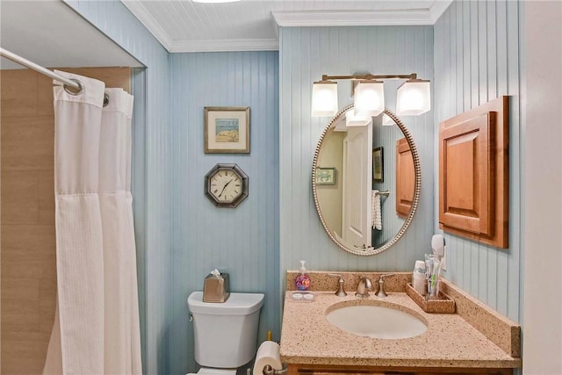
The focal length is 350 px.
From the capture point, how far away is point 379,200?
1866 mm

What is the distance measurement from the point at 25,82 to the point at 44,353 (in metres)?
1.56

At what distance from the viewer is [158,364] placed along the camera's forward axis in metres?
2.11

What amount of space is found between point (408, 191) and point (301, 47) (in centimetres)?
98

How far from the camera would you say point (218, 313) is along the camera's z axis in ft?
6.64

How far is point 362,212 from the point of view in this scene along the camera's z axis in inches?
73.9

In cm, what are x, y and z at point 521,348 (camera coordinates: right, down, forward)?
(81, 54, 117)

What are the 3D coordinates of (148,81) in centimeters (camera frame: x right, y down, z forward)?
(-74, -59, 194)

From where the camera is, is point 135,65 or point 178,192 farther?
point 178,192

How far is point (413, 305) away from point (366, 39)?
1.42 meters

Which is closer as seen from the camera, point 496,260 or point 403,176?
point 496,260

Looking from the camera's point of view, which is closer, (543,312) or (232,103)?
(543,312)

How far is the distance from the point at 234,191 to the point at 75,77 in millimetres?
1100

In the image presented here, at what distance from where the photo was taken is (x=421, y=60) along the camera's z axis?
190 cm

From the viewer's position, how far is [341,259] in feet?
6.28

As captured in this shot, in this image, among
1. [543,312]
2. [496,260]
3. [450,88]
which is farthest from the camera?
[450,88]

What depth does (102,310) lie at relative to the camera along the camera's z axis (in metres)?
1.54

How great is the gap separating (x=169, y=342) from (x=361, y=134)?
178 centimetres

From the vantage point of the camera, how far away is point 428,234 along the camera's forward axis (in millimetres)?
1904

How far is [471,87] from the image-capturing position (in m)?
1.49

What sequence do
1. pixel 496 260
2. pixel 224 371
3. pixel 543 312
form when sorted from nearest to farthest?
pixel 543 312
pixel 496 260
pixel 224 371

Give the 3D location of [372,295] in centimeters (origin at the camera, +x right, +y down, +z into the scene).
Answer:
(48, 57, 182)

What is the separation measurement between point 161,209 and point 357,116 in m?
1.29
